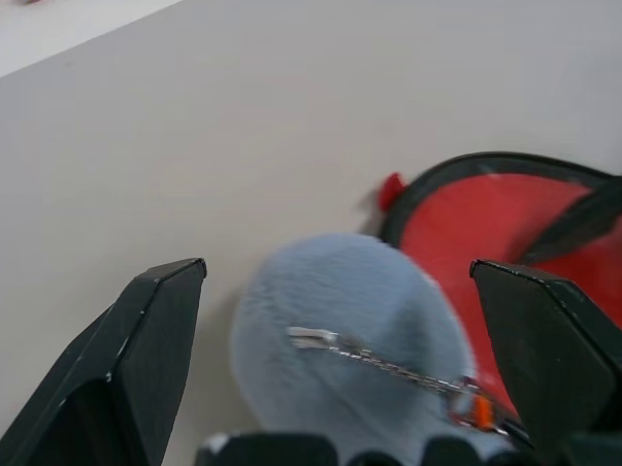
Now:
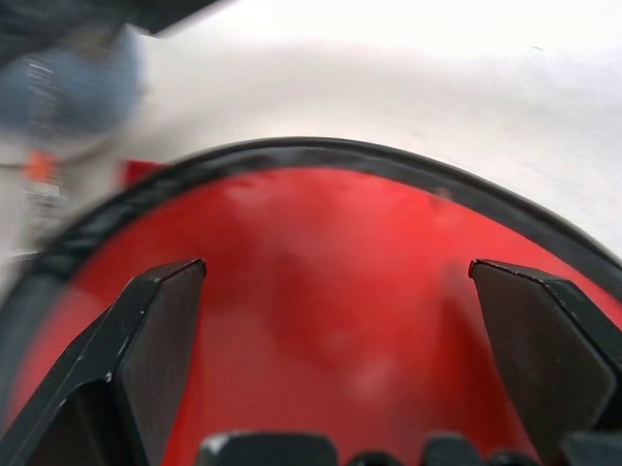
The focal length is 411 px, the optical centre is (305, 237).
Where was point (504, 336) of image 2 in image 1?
on the gripper
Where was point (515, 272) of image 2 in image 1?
on the gripper
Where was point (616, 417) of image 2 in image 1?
on the gripper
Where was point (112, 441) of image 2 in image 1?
on the gripper
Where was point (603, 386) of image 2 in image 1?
on the gripper
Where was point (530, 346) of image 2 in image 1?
on the gripper
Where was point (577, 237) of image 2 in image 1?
out of view
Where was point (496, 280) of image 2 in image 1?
on the gripper
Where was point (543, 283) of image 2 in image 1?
on the gripper
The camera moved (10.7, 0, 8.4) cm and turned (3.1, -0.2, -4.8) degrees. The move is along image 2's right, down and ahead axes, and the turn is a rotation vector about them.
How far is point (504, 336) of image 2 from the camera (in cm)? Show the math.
Match in image 1: it moves with the camera, so can't triangulate
Estimated depth ≈ 8.8 cm
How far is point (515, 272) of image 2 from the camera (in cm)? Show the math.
Match in image 1: it moves with the camera, so can't triangulate
Estimated depth ≈ 8.8 cm
